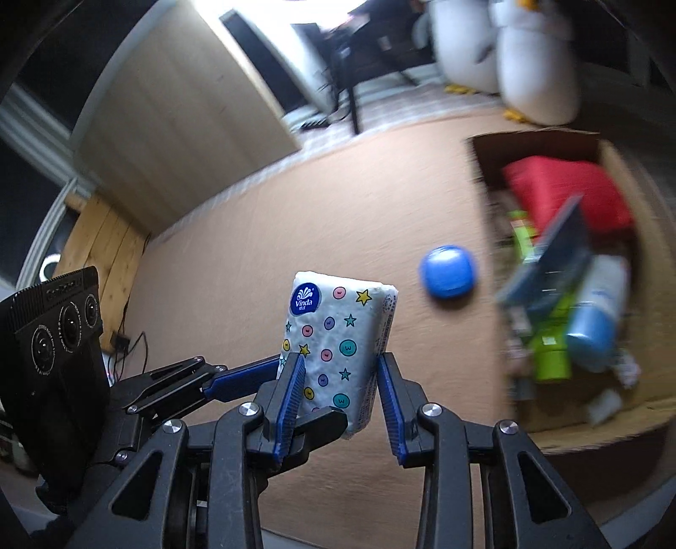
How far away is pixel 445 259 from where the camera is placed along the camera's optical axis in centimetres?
21.6

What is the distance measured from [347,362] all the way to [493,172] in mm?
244

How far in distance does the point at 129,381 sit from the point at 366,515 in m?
0.218

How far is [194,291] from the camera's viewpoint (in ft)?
1.332

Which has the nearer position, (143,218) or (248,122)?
(248,122)

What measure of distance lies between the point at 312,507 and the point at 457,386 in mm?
181

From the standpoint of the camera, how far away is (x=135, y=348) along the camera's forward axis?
466mm

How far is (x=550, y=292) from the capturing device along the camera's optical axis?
0.426 ft

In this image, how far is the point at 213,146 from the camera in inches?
16.52

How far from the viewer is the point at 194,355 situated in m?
0.346

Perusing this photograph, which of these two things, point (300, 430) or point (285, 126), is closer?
point (300, 430)

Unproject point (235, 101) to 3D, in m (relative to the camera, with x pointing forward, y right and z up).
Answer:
(0.342, -0.182, 0.339)

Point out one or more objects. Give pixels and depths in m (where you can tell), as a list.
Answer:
- cardboard box (607,160)
- tan carpet (260,253): 0.355 m
- tissue pack (339,346): 0.111 m
- whole blue lid (449,273): 0.210 m

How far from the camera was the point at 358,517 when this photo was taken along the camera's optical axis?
169mm

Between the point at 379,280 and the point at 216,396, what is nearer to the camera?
the point at 216,396

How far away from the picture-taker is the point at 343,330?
0.362ft

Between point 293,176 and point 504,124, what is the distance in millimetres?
343

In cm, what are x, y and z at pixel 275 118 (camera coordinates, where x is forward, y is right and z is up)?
(37.4, -11.2, 30.8)
